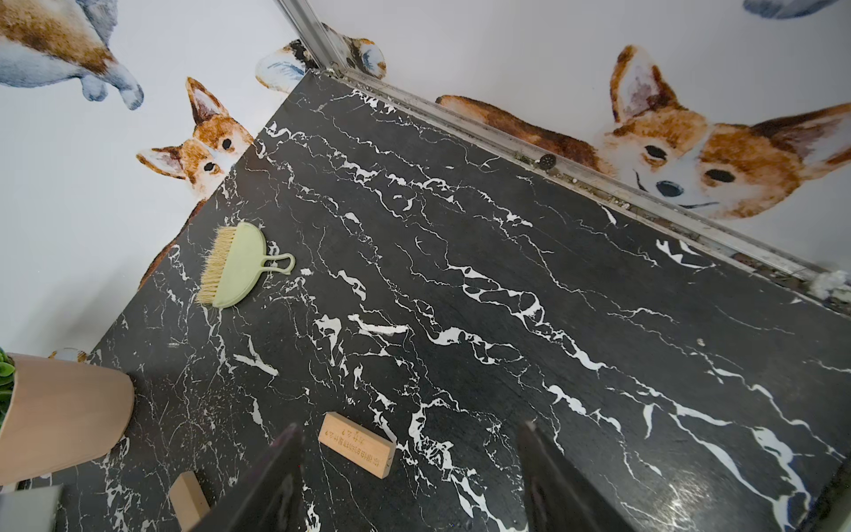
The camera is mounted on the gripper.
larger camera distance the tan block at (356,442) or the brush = brush
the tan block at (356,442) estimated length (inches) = 3.0
